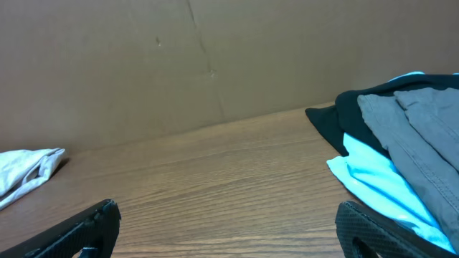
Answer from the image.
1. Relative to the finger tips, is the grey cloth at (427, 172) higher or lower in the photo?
Higher
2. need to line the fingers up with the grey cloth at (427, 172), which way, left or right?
Right
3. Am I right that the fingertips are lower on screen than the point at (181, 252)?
No
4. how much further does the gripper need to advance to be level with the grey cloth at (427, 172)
Around 155 millimeters
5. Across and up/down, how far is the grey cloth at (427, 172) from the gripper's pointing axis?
235 millimeters to the right, 89 millimeters down
